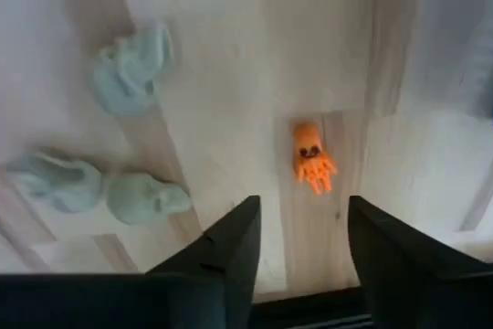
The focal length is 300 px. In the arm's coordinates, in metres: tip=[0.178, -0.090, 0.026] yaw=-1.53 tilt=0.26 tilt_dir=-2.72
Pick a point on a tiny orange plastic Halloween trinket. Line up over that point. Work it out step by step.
Tiny orange plastic Halloween trinket: at (315, 167)
Where the gripper would land: (298, 167)
Offset right in the picture ~ 0.007 m
Offset up in the picture ~ 0.000 m
Picture right, in the arm's axes = (cos(yaw), sin(yaw)) = (cos(-1.53), sin(-1.53)) = (0.041, -0.999)
Picture up, in the arm's axes = (-sin(yaw), cos(yaw)) = (0.999, 0.041)
Move = offset right * picture right + offset up * picture up = 0.007 * (0.041, -0.999) + 0.000 * (0.999, 0.041) = (0.000, -0.007) m
Goal = tip + move = (0.178, -0.090) + (0.000, -0.007) = (0.178, -0.097) m
Distance to move = sqrt(0.000**2 + (-0.007)**2) = 0.007 m
Already lined up (within 0.02 m)? 0.007 < 0.02, so yes
